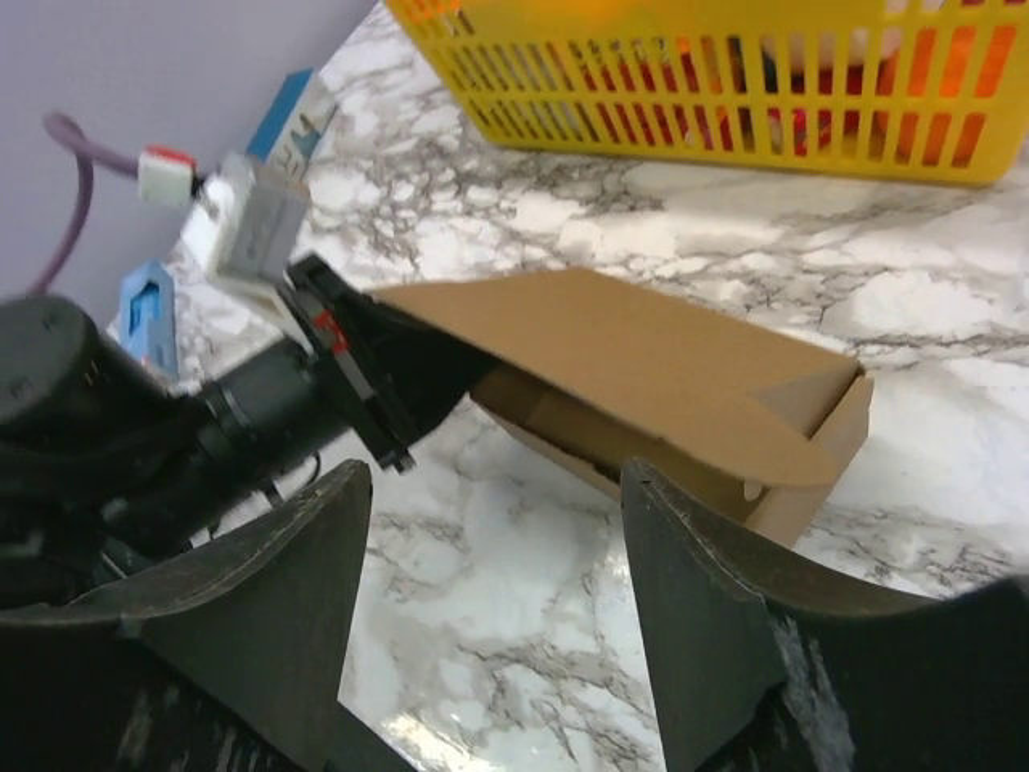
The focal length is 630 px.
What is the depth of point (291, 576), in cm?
9.6
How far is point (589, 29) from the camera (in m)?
0.378
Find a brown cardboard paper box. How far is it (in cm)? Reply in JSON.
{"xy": [687, 361], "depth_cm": 25.5}
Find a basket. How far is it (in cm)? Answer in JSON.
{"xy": [897, 89], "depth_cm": 31.9}
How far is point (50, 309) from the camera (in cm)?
21.9
